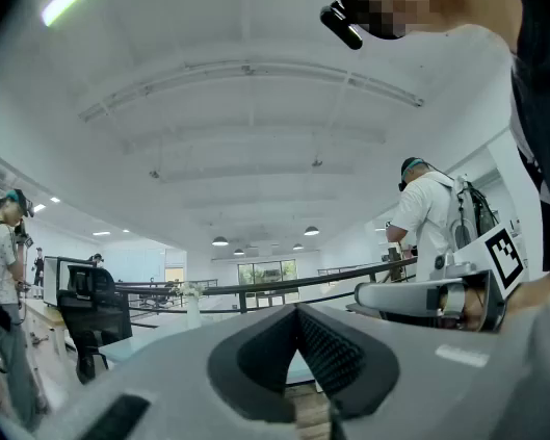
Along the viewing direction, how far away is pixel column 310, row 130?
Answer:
288 cm
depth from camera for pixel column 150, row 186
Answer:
364 cm
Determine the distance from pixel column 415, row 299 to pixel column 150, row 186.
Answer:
501 cm
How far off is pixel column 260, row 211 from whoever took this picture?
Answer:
606 cm
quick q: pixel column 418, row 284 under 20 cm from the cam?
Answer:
yes
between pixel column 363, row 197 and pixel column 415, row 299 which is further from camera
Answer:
pixel column 363, row 197
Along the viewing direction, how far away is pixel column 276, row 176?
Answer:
426 cm
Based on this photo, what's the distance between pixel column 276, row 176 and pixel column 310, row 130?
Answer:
164 cm
